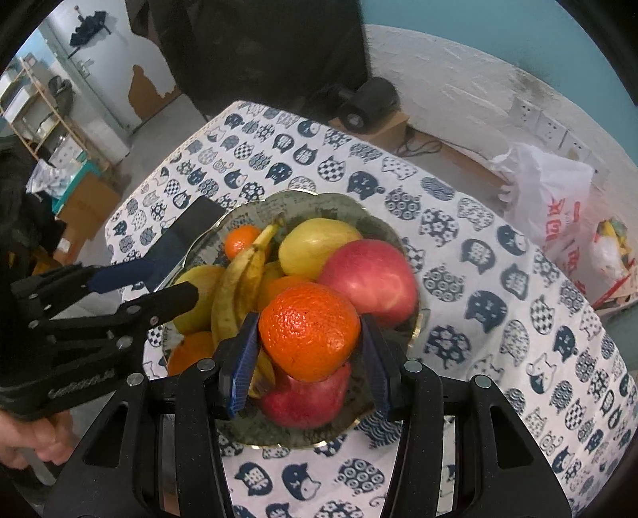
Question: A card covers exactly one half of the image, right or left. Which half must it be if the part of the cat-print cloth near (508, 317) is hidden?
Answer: Right.

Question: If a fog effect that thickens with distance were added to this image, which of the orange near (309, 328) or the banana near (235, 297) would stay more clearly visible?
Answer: The orange.

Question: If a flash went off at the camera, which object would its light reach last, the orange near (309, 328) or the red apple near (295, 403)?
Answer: The red apple.

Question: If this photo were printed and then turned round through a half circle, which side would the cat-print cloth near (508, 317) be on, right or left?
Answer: Left.

